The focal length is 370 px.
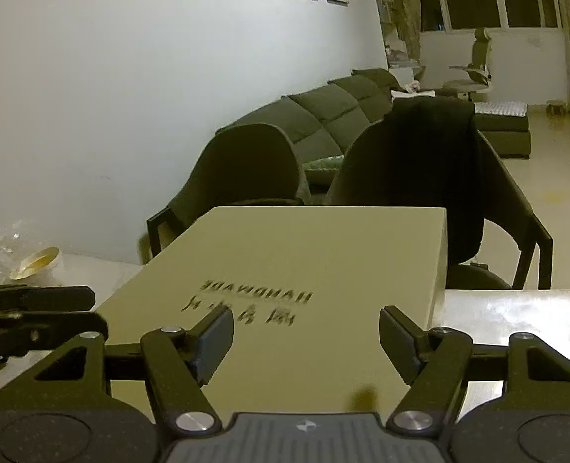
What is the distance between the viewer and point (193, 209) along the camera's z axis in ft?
3.92

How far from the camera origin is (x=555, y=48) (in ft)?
10.23

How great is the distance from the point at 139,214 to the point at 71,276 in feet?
1.70

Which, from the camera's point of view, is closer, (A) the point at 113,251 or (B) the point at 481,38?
(A) the point at 113,251

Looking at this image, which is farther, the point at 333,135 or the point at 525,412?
the point at 333,135

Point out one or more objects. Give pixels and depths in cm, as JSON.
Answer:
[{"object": "sofa", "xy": [322, 110], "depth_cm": 185.3}]

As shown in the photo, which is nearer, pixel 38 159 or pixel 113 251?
pixel 38 159

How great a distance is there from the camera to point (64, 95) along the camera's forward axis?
853 mm

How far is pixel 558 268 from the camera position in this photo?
1399 millimetres

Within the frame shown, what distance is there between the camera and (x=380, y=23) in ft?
11.45

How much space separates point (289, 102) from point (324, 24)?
1.04 m

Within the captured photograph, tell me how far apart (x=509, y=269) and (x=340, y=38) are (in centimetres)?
209.0

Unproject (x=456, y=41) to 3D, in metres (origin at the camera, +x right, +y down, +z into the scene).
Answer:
(2.027, -2.281, 3.747)

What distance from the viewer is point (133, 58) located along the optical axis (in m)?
1.05

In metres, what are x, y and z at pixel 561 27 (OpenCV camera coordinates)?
(3.179, -2.381, 2.990)

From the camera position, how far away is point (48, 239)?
84.4cm

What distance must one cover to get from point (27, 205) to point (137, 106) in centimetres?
48.1

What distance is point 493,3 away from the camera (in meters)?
3.37
